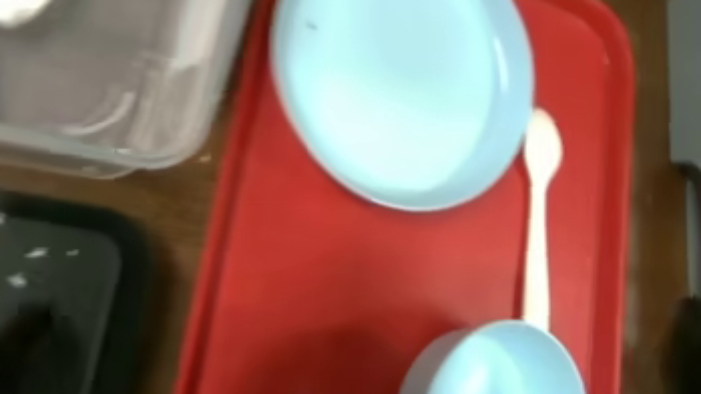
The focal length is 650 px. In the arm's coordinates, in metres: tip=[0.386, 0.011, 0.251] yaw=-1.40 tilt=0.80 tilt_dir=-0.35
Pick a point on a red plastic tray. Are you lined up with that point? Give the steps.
Red plastic tray: at (342, 278)
Going straight down, the gripper lands at: (130, 268)
Gap right in the image: about 0.118 m
Gap up in the image: about -0.007 m
Image right, in the arm's axes = (cos(yaw), sin(yaw)) = (cos(-1.40), sin(-1.40)) = (0.170, -0.985)
Image up, in the arm's axes = (-sin(yaw), cos(yaw)) = (0.985, 0.170)
Move = gap right * image right + gap up * image up = 0.118 * (0.170, -0.985) + (-0.007) * (0.985, 0.170) = (0.013, -0.117) m
Target = tip + move = (0.386, 0.011) + (0.013, -0.117) = (0.399, -0.106) m
Length of the move = sqrt(0.013^2 + (-0.117)^2) = 0.118 m
Lined up (within 0.02 m)? 0.118 >= 0.02, so no
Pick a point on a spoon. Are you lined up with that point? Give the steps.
Spoon: at (543, 145)
Going straight down, the gripper lands at: (130, 268)
Gap right in the image: about 0.266 m
Gap up in the image: about 0.080 m
Image right, in the arm's axes = (cos(yaw), sin(yaw)) = (cos(-1.40), sin(-1.40)) = (0.170, -0.985)
Image up, in the arm's axes = (-sin(yaw), cos(yaw)) = (0.985, 0.170)
Move = gap right * image right + gap up * image up = 0.266 * (0.170, -0.985) + 0.080 * (0.985, 0.170) = (0.124, -0.248) m
Target = tip + move = (0.386, 0.011) + (0.124, -0.248) = (0.510, -0.237) m
Length of the move = sqrt(0.124^2 + (-0.248)^2) = 0.277 m
Lined up (within 0.02 m)? 0.277 >= 0.02, so no
